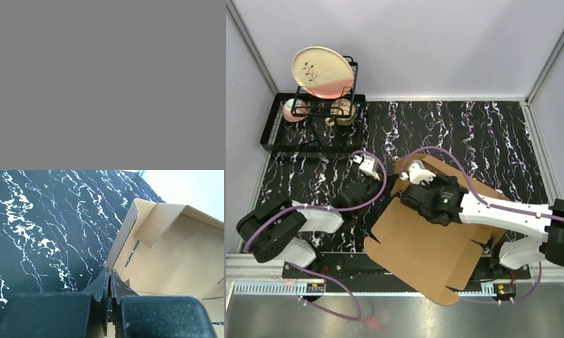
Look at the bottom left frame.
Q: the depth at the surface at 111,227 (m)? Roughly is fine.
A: 0.39 meters.
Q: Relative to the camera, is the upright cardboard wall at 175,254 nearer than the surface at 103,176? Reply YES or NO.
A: YES.
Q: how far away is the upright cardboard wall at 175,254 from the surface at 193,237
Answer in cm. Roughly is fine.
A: 4 centimeters.
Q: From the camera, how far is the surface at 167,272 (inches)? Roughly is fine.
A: 10 inches.
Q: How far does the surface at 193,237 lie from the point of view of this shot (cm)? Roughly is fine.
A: 22 centimeters.
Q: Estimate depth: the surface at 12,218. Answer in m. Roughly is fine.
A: 0.28 meters.
